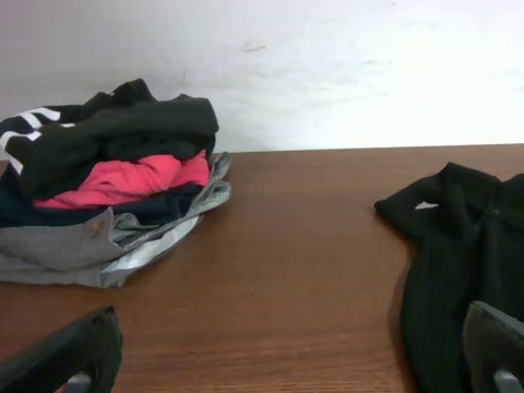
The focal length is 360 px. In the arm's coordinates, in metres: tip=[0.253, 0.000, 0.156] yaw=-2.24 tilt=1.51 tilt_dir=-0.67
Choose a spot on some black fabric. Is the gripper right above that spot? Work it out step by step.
Black fabric: at (127, 127)
Spot straight below the gripper: below the picture
Offset right in the picture ≈ -0.176 m
Offset up in the picture ≈ 0.293 m
Picture right, in the arm's axes = (cos(yaw), sin(yaw)) = (cos(-2.24), sin(-2.24)) = (-0.620, -0.784)
Picture up, in the arm's axes = (-sin(yaw), cos(yaw)) = (0.784, -0.620)
Move = offset right * picture right + offset up * picture up = -0.176 * (-0.620, -0.784) + 0.293 * (0.784, -0.620) = (0.339, -0.044) m
Target = tip + move = (0.253, 0.000) + (0.339, -0.044) = (0.592, -0.044) m
Distance to move = sqrt(0.339^2 + (-0.044)^2) = 0.342 m
Lined up (within 0.02 m)? 0.342 >= 0.02, so no
